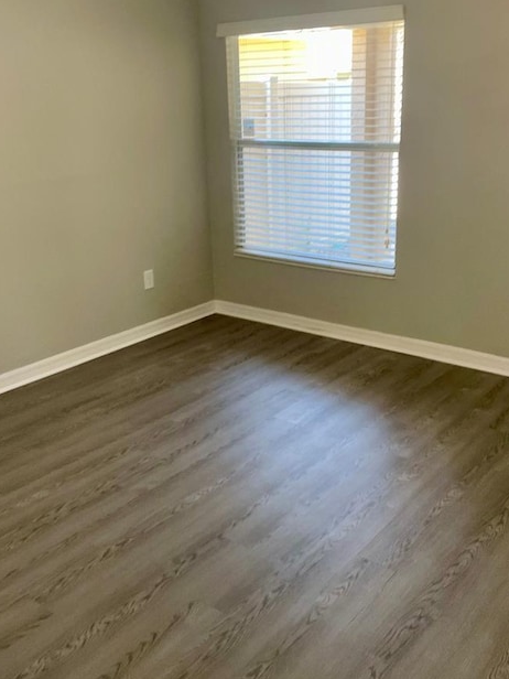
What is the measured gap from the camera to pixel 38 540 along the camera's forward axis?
241 centimetres

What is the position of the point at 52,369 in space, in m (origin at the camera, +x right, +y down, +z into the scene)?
(-1.10, 0.16, 3.78)

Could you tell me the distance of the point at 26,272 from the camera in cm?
356

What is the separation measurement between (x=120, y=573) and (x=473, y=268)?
7.50 ft

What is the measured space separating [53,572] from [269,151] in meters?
2.82

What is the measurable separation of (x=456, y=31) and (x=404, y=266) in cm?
121

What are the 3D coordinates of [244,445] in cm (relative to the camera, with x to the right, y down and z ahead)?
(-4, 44, 296)

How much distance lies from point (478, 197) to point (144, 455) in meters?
2.02

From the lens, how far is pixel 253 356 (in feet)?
12.9

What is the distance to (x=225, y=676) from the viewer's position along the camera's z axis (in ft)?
6.09

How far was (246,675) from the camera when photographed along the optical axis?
1.86m

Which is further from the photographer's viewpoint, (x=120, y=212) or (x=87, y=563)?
(x=120, y=212)

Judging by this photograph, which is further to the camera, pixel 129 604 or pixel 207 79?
pixel 207 79

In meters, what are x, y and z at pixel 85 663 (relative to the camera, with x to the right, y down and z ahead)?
(-0.45, 0.86, 1.91)

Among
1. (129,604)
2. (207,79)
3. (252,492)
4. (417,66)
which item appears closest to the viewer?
(129,604)

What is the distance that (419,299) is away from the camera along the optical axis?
12.4 feet

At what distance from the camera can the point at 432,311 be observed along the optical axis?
3734 millimetres

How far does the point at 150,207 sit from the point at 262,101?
938 millimetres

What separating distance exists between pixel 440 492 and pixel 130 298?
7.41ft

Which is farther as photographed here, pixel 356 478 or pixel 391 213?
pixel 391 213

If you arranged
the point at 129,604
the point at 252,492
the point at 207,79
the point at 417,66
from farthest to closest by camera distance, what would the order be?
the point at 207,79
the point at 417,66
the point at 252,492
the point at 129,604

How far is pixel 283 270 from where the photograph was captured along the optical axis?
4.33 m

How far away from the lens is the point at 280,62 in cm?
395
